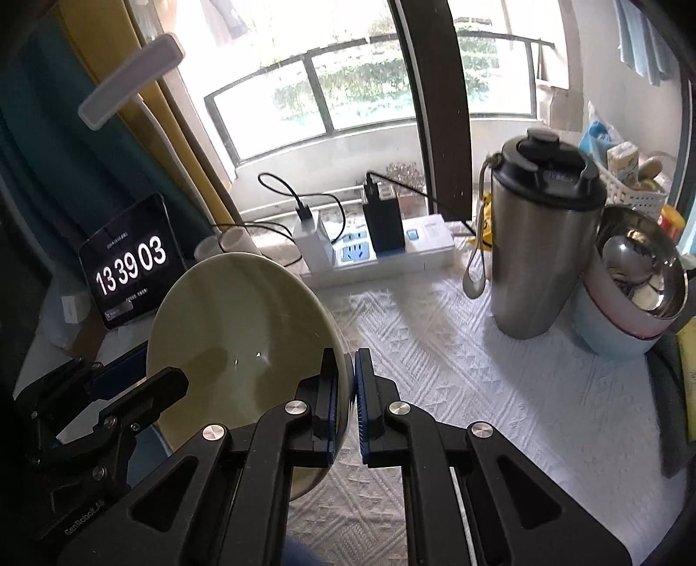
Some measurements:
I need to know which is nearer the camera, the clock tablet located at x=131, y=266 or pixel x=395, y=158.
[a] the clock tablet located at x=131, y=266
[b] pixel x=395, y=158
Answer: [a] the clock tablet located at x=131, y=266
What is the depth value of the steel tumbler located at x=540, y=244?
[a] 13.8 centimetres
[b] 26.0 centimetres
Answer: [a] 13.8 centimetres
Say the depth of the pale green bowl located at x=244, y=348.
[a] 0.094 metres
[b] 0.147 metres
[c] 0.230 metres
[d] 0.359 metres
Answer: [b] 0.147 metres
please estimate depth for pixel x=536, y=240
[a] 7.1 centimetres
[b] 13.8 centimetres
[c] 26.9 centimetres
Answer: [b] 13.8 centimetres
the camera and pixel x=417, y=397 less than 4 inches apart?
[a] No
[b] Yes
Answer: [a] No
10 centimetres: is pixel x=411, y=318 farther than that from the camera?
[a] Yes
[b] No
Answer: [a] Yes
